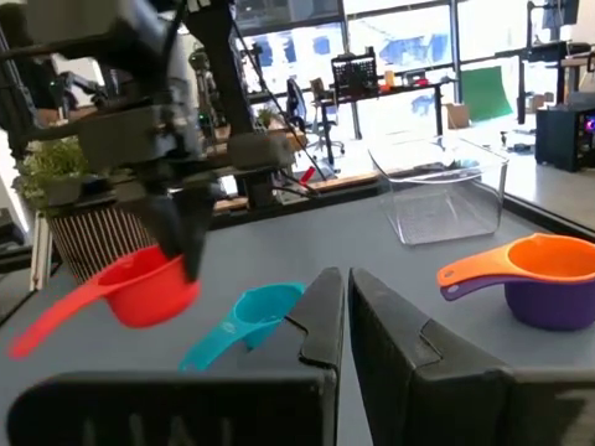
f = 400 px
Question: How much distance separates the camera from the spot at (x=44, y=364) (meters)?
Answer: Around 0.451 m.

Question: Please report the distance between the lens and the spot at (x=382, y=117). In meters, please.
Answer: Around 4.322 m.

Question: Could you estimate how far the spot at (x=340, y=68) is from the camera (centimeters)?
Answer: Around 368.1 cm.

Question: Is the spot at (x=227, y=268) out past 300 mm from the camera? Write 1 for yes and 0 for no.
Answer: 1

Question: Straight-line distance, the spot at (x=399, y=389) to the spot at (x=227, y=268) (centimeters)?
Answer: Around 54.5 cm.

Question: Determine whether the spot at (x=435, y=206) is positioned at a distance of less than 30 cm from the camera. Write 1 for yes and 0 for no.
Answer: 0

